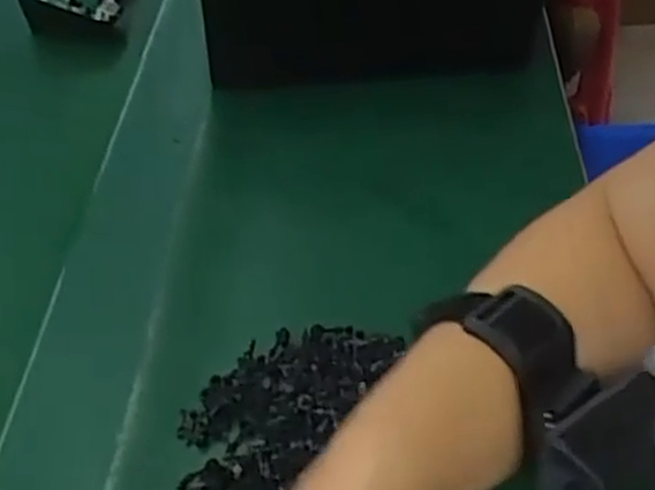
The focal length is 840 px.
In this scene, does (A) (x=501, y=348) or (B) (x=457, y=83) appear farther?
(B) (x=457, y=83)

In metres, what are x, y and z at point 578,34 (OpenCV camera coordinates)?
(0.429, -0.362, 1.380)

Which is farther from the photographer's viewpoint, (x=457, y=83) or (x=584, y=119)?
(x=584, y=119)

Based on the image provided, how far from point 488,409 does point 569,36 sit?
1221mm

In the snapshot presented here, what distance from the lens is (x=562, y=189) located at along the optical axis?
62.2 cm

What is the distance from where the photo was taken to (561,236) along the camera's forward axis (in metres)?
0.350

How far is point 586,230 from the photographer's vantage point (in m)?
0.346

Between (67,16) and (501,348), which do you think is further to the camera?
(67,16)

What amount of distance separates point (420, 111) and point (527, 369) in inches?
12.43

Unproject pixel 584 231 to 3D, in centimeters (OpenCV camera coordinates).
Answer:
(10.9, -0.6, 34.6)

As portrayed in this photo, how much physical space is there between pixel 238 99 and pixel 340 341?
0.698ft

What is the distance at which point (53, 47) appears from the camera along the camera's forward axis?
0.631 metres

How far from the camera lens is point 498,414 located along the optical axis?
0.289m

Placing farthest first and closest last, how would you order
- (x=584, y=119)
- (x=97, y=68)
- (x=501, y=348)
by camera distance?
(x=584, y=119), (x=97, y=68), (x=501, y=348)

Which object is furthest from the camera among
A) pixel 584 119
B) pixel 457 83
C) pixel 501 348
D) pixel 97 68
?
pixel 584 119

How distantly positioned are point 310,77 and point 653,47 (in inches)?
59.17

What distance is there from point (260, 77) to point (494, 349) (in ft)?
1.045

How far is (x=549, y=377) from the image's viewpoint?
309 millimetres

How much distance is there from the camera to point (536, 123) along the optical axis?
602 millimetres

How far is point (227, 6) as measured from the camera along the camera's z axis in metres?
0.524

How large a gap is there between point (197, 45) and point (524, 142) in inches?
9.52

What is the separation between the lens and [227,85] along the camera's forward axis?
56.2 cm

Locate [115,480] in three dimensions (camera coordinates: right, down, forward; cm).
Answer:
(-8.9, 10.0, 37.7)
